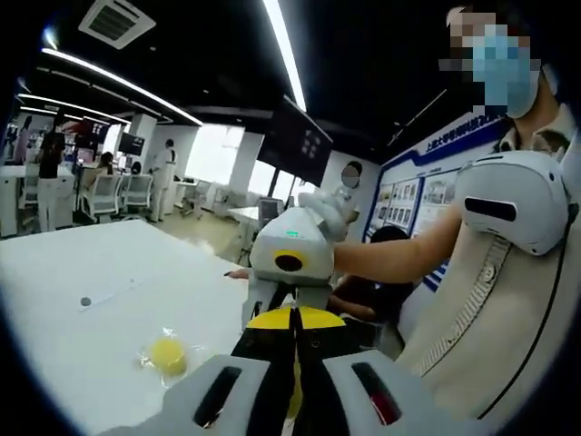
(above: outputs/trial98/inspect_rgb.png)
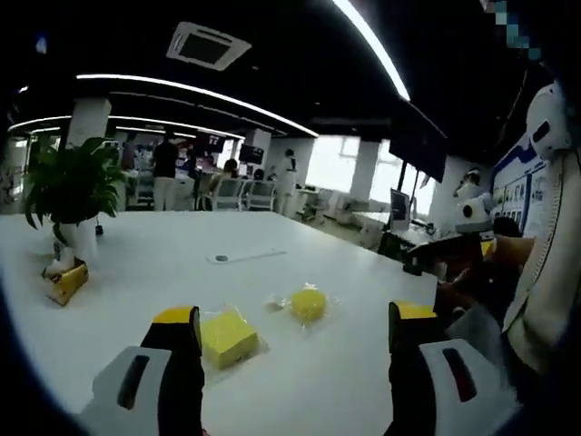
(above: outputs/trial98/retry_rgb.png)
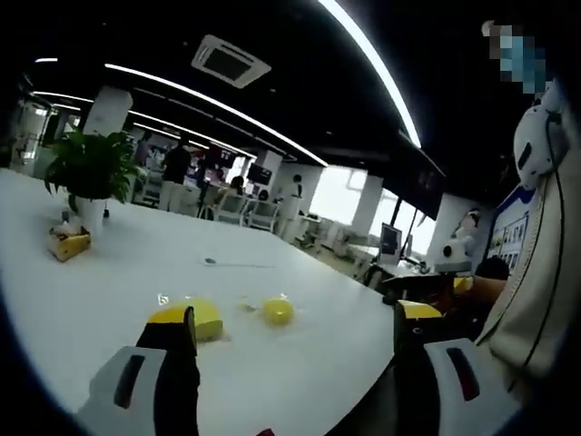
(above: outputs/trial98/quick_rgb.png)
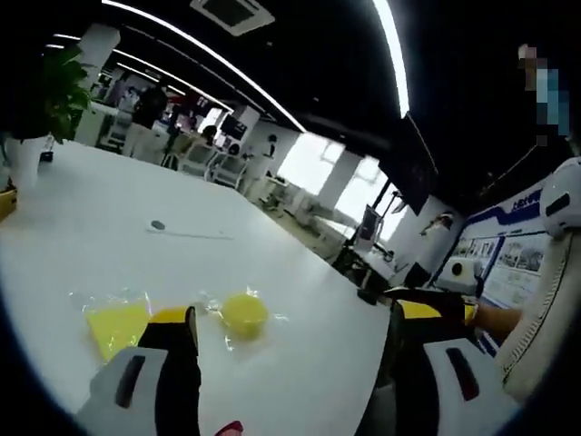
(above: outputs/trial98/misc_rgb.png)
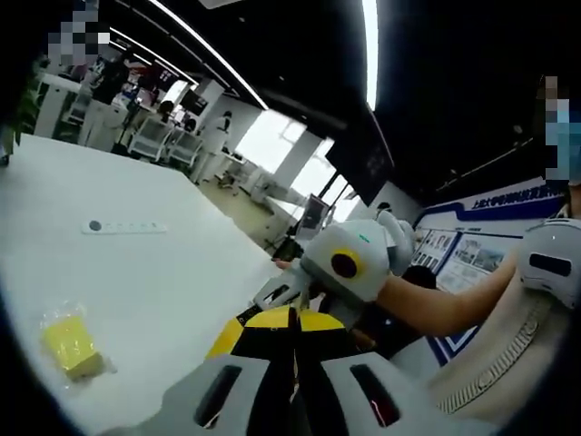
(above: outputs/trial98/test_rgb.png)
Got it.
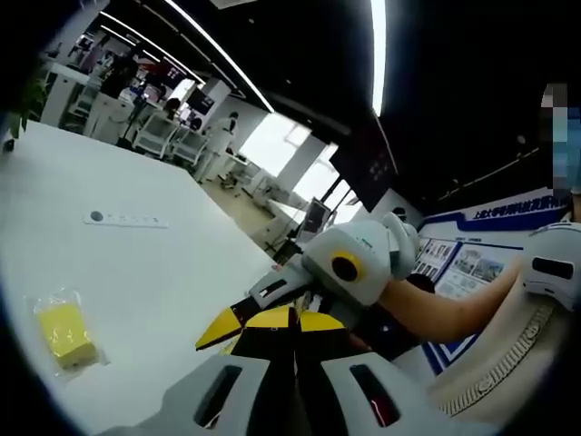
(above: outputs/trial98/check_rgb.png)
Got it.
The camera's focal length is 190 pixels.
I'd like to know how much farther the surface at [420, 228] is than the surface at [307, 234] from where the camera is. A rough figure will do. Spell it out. two hundred eighty-eight centimetres
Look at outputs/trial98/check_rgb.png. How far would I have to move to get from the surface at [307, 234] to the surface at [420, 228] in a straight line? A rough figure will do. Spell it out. four hundred fifteen centimetres
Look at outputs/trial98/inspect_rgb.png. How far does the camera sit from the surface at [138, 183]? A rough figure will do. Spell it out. two hundred thirty-two centimetres
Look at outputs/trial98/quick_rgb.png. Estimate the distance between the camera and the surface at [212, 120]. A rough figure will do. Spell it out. five hundred ten centimetres
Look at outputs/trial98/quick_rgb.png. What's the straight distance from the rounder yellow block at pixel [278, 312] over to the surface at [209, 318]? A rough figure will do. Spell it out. seventeen centimetres
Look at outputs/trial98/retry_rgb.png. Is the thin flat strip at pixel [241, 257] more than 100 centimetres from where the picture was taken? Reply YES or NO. NO
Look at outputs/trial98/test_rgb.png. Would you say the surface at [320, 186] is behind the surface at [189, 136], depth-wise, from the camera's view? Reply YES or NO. YES
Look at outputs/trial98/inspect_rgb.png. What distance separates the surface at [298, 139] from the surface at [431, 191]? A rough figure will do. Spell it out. one hundred eighty-seven centimetres
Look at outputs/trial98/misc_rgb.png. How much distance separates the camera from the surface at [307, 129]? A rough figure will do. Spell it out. five hundred sixty-three centimetres
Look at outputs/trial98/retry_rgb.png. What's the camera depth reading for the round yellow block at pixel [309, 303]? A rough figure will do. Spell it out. thirty-eight centimetres
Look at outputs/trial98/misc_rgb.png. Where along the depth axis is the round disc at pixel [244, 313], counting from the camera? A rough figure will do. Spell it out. twenty-eight centimetres
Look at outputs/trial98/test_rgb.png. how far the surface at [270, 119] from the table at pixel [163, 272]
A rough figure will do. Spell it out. five hundred ninety centimetres
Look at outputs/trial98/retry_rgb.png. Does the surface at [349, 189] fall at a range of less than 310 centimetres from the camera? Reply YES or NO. NO
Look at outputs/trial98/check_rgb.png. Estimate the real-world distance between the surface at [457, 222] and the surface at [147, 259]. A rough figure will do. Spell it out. three hundred fifty centimetres
